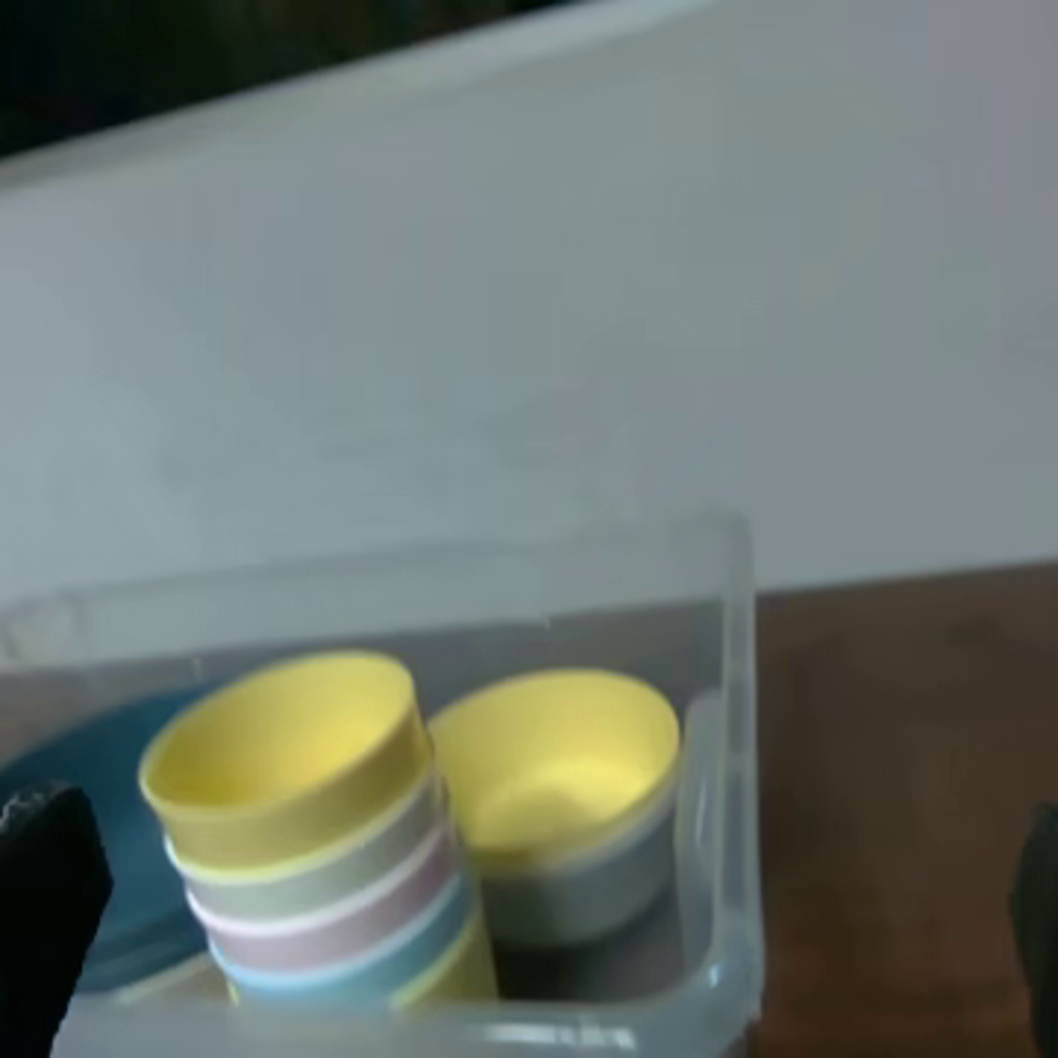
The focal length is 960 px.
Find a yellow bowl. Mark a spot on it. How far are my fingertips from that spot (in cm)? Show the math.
Where the fingertips would meet: pixel (541, 875), depth ~ 9.5 cm
Yellow bowl: pixel (289, 759), depth ~ 28.0 cm
Forward = object depth - fingertip depth = 28.0 - 9.5 = 18.5 cm
Right of the fingertips ~ -7.5 cm
Down from the fingertips ~ 3.4 cm
Distance = sqrt(forward**2 + right**2 + down**2) = sqrt(18.5**2 + (-7.5)**2 + 3.4**2) = 20.2 cm
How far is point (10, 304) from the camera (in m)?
0.67
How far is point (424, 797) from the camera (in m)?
0.25
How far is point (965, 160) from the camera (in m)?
0.51
